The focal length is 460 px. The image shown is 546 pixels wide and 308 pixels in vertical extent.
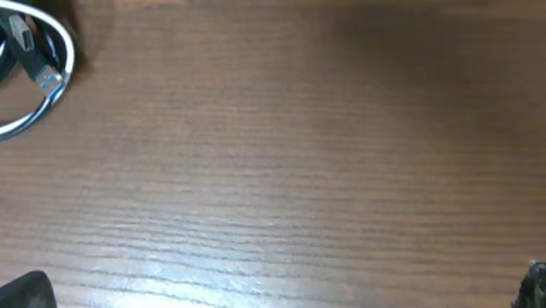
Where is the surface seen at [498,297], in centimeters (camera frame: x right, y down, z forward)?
(12.0, 7.6, 24.2)

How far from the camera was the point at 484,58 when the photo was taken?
24.3 cm

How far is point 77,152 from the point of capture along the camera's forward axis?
253 mm

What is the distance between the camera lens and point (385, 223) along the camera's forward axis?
9.65 inches

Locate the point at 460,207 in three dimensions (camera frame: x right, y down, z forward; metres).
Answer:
(0.099, 0.029, 0.243)

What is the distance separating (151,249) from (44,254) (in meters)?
0.059

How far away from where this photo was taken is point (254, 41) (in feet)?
0.814

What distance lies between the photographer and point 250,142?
24.8cm

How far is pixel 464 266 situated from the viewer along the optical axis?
0.243 meters

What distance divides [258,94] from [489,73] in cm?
12.4

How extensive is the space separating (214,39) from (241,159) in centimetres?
6.7

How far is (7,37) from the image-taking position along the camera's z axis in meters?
0.233

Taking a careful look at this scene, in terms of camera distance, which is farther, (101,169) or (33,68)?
(101,169)

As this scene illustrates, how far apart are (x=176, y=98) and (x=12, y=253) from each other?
12.5cm

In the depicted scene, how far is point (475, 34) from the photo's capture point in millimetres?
243

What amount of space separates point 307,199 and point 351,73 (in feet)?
0.235

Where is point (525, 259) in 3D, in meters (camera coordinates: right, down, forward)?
(0.134, 0.056, 0.241)

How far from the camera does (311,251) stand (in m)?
0.247

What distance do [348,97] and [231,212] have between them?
8.8 centimetres
